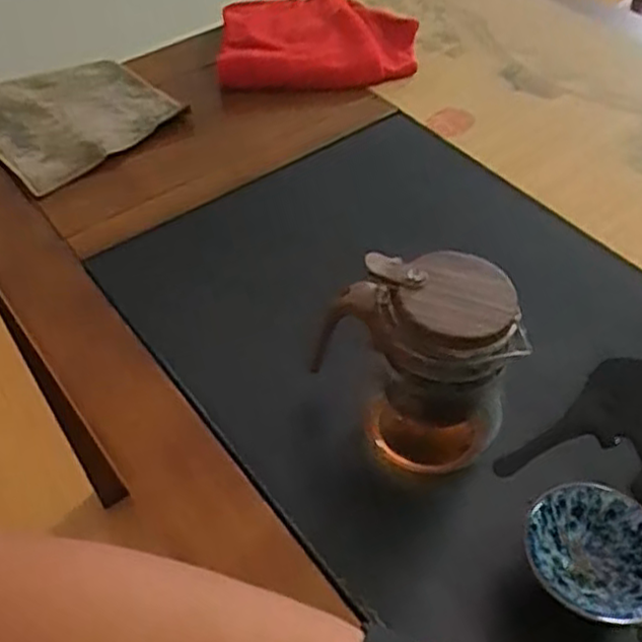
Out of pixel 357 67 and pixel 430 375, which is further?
pixel 357 67

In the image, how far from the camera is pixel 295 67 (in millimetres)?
794

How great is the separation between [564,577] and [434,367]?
15.5cm

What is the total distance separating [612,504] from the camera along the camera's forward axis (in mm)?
445

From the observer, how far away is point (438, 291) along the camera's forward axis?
41.4 cm

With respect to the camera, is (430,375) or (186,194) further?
(186,194)

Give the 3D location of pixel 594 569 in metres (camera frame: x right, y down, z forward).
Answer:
(0.167, 0.151, 0.448)

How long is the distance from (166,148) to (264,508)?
0.399 meters

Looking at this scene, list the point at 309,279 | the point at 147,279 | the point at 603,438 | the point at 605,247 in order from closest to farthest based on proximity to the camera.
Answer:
the point at 603,438
the point at 605,247
the point at 147,279
the point at 309,279

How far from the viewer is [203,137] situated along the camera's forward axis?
27.65 inches

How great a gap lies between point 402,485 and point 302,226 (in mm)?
320

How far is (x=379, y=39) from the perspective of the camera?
804 millimetres

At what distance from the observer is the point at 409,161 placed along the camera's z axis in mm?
735

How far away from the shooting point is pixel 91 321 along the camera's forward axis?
0.600 metres

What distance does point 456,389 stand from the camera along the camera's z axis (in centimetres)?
42.5

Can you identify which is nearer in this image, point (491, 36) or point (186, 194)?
point (186, 194)

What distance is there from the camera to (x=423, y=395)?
0.436 m

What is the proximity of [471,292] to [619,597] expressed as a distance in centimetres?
20.0

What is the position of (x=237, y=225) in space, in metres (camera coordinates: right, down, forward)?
(-0.079, -0.090, 0.697)

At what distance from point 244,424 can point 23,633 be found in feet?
1.034

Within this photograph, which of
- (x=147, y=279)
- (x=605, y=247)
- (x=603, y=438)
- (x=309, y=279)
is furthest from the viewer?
(x=309, y=279)

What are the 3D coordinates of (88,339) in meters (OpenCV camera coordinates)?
(-0.186, 0.015, 0.592)

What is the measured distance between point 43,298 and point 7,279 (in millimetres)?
49
